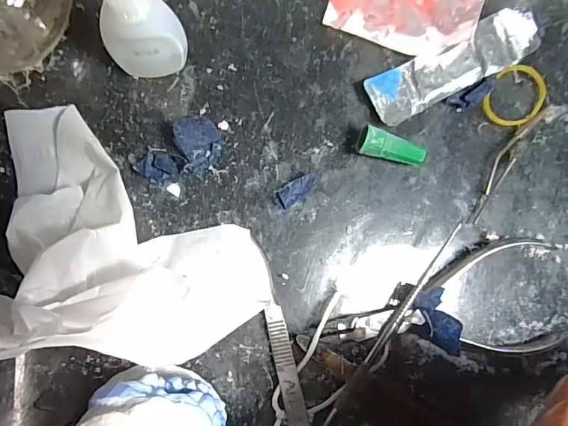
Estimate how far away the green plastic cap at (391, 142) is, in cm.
21.8
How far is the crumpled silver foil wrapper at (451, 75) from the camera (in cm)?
21.9
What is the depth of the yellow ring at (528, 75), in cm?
22.5
